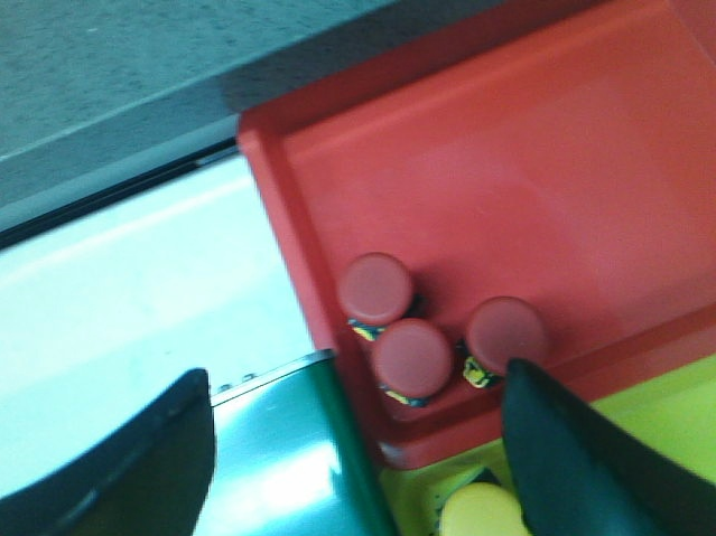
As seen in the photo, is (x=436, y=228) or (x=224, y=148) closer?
(x=436, y=228)

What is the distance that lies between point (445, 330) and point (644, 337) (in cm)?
11.0

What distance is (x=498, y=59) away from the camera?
381mm

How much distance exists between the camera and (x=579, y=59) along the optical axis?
0.373 m

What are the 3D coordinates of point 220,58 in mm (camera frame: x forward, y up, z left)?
(303, 116, 76)

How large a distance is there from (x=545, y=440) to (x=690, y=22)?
1.269 feet

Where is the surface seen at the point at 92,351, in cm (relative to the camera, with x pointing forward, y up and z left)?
(36.9, -5.6, 17.6)

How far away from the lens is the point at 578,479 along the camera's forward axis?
0.267 ft

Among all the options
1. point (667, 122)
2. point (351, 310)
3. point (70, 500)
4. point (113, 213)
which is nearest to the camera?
point (70, 500)

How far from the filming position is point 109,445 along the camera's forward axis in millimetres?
85

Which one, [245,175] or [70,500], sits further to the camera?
[245,175]

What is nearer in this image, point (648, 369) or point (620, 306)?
point (648, 369)

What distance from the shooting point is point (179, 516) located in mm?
94

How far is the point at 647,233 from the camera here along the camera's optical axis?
0.338m

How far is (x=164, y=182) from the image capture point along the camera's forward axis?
1.299 feet

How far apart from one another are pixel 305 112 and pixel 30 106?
161mm

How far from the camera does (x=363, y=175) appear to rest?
37.4 centimetres

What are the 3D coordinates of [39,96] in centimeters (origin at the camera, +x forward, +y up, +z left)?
(31.2, 9.7, 18.0)

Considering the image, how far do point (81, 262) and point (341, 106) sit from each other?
0.212 m

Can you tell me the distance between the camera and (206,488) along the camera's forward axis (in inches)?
4.21

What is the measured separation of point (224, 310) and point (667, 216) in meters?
0.283

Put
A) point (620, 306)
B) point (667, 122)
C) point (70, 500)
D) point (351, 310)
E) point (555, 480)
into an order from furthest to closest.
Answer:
point (667, 122), point (620, 306), point (351, 310), point (555, 480), point (70, 500)

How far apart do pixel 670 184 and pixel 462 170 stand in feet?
0.414
